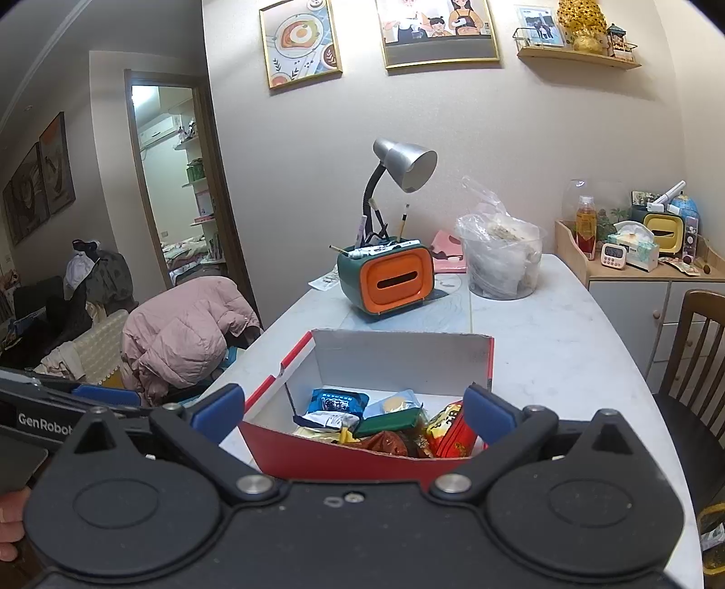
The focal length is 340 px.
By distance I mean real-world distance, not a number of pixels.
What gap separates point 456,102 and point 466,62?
0.153m

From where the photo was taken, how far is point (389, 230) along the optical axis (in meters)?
1.177

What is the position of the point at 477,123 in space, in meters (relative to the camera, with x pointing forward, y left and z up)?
(0.924, -0.391, 0.596)

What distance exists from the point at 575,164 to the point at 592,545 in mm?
1192

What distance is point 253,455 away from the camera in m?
0.379

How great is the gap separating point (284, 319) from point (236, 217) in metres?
0.734

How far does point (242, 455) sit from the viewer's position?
43.3 cm

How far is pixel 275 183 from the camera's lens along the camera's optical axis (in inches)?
48.22

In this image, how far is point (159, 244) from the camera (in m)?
2.019

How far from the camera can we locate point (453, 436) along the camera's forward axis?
1.072 feet

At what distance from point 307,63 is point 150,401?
1373 mm

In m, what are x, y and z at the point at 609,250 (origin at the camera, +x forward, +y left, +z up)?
(0.733, -0.700, 0.161)

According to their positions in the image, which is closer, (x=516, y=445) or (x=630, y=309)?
(x=516, y=445)

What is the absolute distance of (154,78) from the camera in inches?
67.07

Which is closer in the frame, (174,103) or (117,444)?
(117,444)

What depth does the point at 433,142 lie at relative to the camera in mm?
997

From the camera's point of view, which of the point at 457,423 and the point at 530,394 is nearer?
the point at 457,423

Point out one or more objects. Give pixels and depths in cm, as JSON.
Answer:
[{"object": "box", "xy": [408, 358], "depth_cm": 48.7}]
